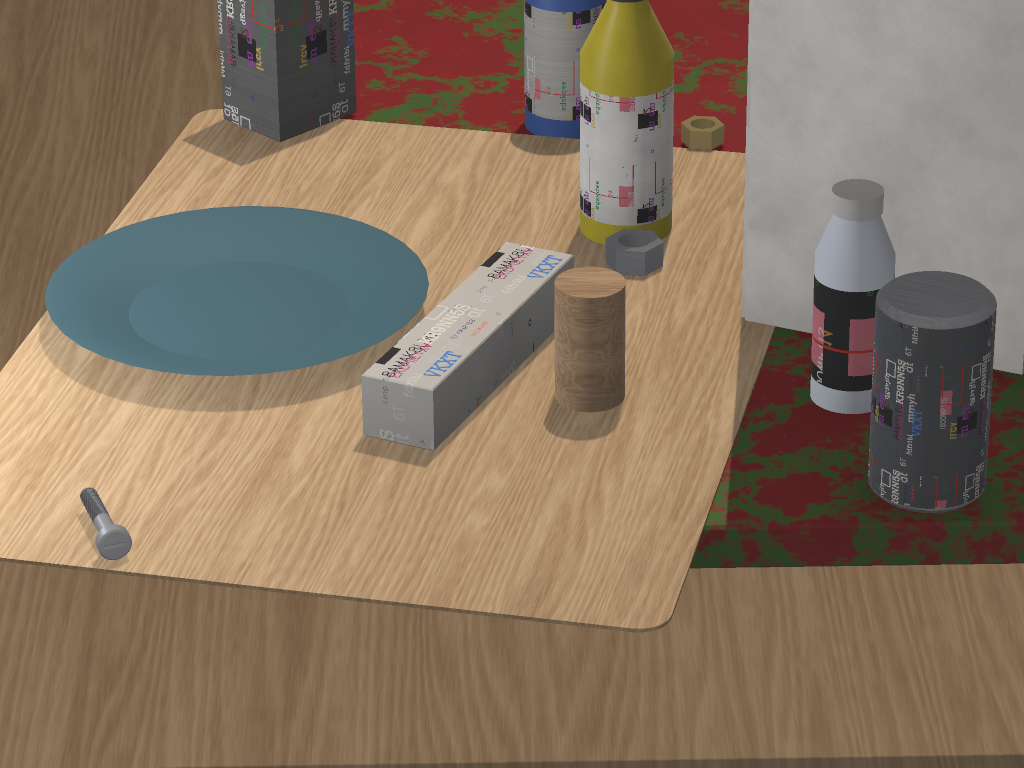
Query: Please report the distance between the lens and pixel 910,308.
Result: 1.96 m
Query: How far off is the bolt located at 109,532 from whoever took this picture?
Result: 1.95 m
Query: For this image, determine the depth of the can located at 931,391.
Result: 1.96 m
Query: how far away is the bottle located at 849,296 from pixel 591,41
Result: 0.29 m
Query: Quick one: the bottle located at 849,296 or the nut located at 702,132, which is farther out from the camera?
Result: the nut
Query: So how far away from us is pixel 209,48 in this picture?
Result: 4.41 m
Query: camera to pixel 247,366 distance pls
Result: 2.13 m
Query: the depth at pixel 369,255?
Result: 2.26 m
